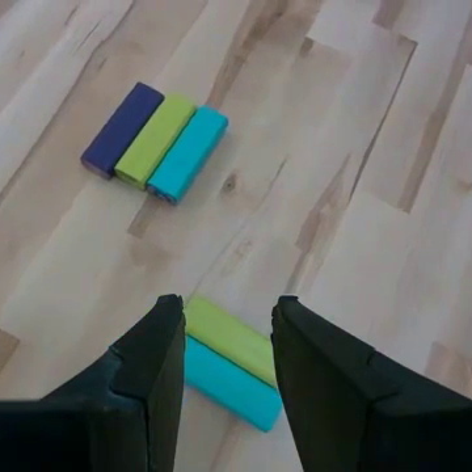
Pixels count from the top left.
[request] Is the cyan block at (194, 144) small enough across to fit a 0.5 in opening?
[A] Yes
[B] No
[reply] [B]
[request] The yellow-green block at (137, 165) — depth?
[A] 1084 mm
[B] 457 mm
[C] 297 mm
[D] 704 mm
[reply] [C]
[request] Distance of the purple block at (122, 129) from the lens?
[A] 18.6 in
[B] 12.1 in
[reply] [B]
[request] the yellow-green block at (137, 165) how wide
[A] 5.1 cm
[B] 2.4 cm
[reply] [B]
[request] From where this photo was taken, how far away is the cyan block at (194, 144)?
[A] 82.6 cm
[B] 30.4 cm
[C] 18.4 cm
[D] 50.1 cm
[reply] [B]
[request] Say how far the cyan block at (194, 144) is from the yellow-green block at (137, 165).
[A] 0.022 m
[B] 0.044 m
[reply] [B]
